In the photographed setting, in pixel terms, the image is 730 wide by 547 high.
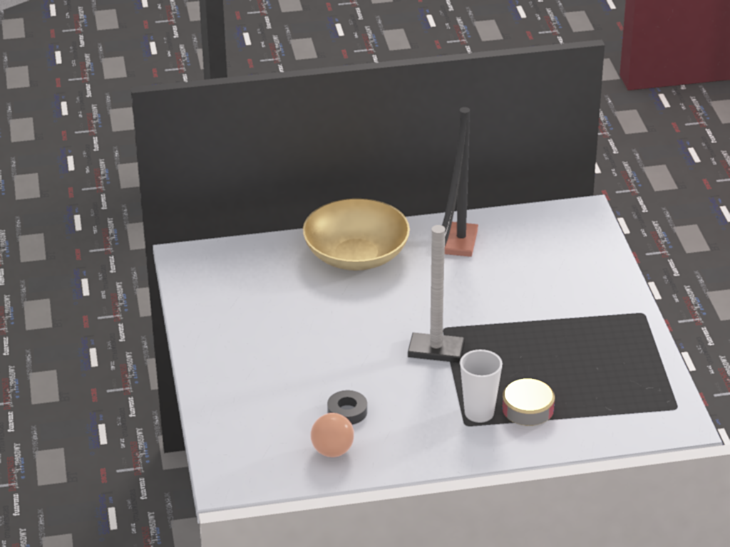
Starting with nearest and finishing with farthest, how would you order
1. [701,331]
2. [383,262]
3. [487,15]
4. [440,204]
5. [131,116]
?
[383,262] → [440,204] → [701,331] → [131,116] → [487,15]

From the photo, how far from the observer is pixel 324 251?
370.1 centimetres

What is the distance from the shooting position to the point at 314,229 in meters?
3.718

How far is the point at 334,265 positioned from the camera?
11.898 feet

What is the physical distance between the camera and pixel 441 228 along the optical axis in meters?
3.330

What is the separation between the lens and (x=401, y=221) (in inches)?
146.17

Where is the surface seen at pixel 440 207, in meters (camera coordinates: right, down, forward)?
(0.145, -0.127, 3.926)

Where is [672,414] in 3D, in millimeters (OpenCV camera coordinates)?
(507, 232, 3355)

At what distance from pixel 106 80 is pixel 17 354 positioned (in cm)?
111.7

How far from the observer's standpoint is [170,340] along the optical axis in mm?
3514

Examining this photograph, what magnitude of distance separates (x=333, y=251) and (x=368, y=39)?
1864 millimetres

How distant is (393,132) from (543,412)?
2.388 ft

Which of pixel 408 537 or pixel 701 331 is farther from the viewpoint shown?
pixel 701 331

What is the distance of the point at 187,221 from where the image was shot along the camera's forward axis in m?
3.838

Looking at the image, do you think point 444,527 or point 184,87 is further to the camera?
point 184,87

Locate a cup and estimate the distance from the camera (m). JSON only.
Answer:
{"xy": [480, 383], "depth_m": 3.278}

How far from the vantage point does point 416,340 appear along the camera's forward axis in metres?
3.485

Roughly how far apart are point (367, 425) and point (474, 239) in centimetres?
52.8
